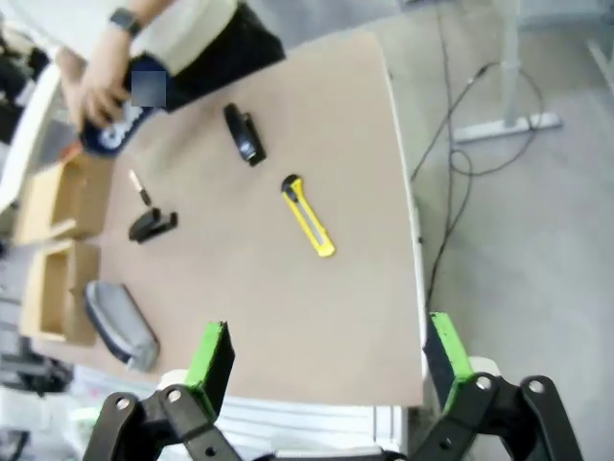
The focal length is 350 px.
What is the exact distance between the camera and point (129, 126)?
499 mm

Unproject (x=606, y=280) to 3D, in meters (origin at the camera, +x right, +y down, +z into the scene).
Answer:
(1.012, 0.148, 0.865)

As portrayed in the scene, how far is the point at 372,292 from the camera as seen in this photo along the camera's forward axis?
0.444m

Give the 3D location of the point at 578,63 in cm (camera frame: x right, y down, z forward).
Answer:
(117.1, -74.6, 104.3)

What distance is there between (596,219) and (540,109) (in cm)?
48.3

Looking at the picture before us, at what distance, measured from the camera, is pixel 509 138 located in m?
1.135

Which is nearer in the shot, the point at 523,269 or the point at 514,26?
the point at 514,26

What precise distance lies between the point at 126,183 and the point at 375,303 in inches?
25.60

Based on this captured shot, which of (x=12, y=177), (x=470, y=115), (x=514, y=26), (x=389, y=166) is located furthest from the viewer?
(x=12, y=177)

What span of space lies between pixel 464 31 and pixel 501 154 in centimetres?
64.5

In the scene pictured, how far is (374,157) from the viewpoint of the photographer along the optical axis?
490 mm

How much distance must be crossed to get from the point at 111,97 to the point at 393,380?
22.33 inches

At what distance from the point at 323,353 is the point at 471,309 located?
0.815 m

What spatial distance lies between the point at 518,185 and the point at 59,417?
5.428 ft

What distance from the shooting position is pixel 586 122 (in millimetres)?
999

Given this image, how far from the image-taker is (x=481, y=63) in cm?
122.9

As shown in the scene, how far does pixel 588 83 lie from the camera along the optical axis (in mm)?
1013

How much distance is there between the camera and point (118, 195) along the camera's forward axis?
30.11 inches

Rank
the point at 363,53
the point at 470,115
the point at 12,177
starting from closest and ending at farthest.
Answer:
the point at 363,53 < the point at 470,115 < the point at 12,177

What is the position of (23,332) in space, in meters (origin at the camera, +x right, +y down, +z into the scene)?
(-0.780, 0.263, 0.709)

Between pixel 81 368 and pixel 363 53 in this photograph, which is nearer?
pixel 363 53

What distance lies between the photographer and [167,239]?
638 millimetres

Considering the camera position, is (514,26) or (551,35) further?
(551,35)
